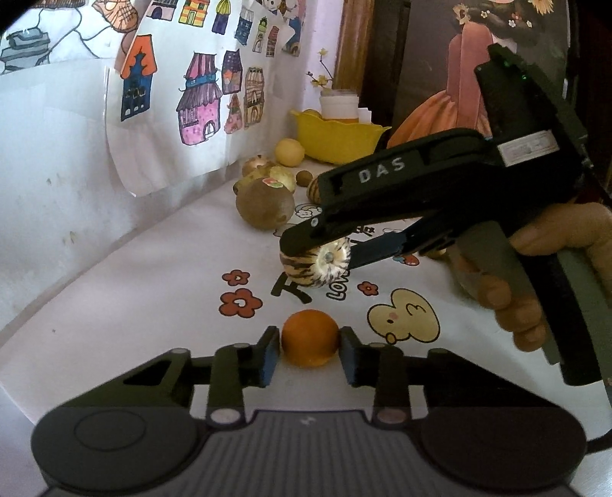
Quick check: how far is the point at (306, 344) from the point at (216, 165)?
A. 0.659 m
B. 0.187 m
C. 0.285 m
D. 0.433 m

C.

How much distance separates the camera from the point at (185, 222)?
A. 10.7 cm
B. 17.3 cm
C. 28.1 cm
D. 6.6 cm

C.

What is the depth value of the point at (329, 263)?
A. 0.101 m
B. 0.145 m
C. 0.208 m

C.

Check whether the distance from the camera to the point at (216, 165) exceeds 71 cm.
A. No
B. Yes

A.

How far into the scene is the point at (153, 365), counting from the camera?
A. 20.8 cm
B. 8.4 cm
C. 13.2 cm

B.

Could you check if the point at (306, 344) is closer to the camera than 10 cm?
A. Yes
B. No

B.

